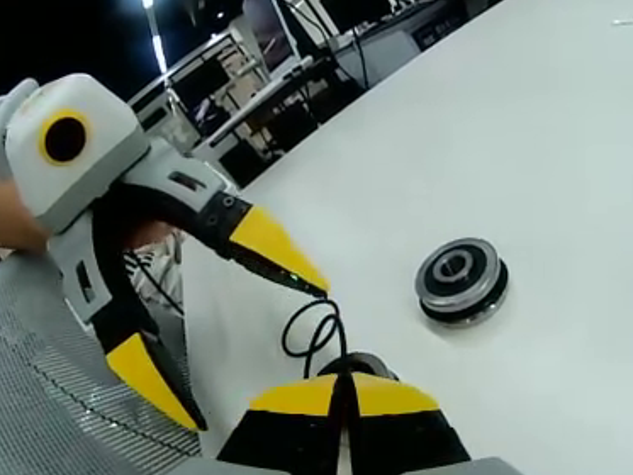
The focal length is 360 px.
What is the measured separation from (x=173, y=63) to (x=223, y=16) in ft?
3.134

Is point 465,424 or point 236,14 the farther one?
point 236,14

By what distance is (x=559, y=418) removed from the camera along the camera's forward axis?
9.1cm

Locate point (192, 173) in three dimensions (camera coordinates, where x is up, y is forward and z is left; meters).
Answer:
(0.032, 0.174, 0.064)

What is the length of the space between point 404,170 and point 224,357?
0.214m

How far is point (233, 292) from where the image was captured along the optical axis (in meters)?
0.325

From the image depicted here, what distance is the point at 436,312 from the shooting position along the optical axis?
15.3 cm

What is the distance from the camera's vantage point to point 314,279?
5.89 inches

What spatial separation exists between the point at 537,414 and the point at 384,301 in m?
0.110

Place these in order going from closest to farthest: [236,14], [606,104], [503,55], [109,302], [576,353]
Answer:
1. [576,353]
2. [109,302]
3. [606,104]
4. [503,55]
5. [236,14]

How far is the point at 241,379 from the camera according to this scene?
0.217m

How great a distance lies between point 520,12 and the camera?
520 mm

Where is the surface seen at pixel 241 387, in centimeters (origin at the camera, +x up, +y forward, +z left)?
(-9.6, 21.1, 4.8)

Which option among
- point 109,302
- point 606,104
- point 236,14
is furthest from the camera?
point 236,14

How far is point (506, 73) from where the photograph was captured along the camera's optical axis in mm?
335

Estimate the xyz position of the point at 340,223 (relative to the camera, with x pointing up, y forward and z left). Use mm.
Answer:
(12, 303, -20)

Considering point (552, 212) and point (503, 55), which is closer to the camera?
point (552, 212)

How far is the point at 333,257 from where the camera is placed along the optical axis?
26.7 cm

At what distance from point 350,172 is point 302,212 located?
0.224 ft

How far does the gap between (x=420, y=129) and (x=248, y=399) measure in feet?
0.999

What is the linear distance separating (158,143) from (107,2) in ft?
12.873

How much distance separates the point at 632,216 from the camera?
121 mm

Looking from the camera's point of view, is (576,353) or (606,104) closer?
(576,353)
